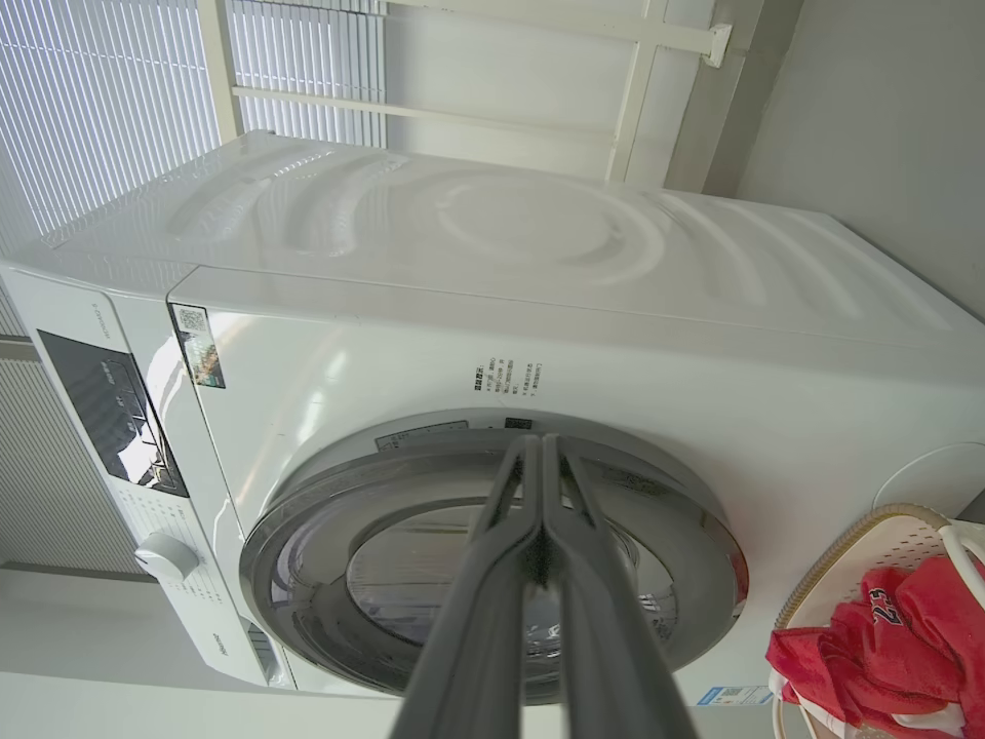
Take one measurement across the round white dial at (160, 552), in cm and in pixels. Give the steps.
Real span ≈ 5.6 cm
Edge pixels: (146, 538), (185, 577)
Apparent span = sqrt((185 - 146)^2 + (577 - 538)^2) = 55 px
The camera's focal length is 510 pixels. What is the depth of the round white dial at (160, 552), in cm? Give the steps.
Depth = focal length * real span / apparent span = 510 * 5.6 / 55 = 51.9 cm
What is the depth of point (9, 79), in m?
1.021
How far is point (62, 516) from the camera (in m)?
1.702
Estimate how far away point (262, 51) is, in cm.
101.4
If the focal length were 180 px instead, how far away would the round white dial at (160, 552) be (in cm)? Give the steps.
Depth = focal length * real span / apparent span = 180 * 5.6 / 55 = 18.3 cm
